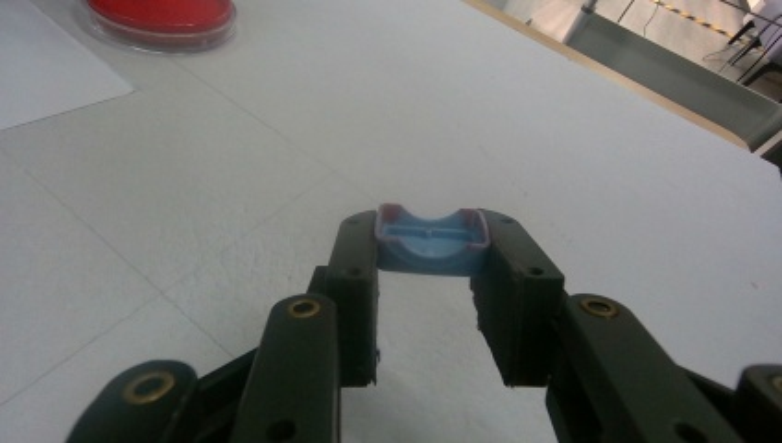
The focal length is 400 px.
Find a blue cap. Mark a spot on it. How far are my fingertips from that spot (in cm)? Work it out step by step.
Where the fingertips would meet: at (421, 251), depth: about 11.2 cm
Blue cap: at (428, 242), depth: about 8.9 cm
Ahead = object depth - fingertip depth = 8.9 - 11.2 = -2.3 cm
Right of the fingertips: about 0.0 cm
Down from the fingertips: about -0.4 cm
Total distance = sqrt(ahead^2 + right^2 + down^2) = sqrt((-2.3)^2 + 0.0^2 + (-0.4)^2) = 2.3 cm
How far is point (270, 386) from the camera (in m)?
0.051
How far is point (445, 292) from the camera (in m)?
0.163
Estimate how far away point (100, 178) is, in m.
0.157
